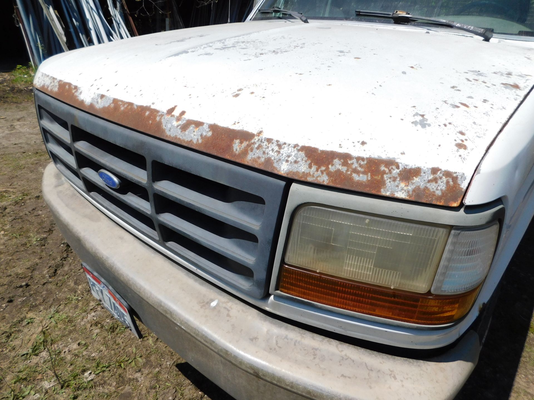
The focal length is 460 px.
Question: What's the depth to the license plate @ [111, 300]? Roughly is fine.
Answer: 46 inches from the camera.

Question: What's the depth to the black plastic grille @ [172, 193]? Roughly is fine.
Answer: 38 inches from the camera.

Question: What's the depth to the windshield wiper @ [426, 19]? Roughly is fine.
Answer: 56 inches from the camera.

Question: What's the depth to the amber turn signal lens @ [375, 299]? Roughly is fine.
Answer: 33 inches from the camera.

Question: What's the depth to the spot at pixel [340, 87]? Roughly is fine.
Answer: 36 inches from the camera.

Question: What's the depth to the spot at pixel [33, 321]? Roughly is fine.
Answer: 57 inches from the camera.

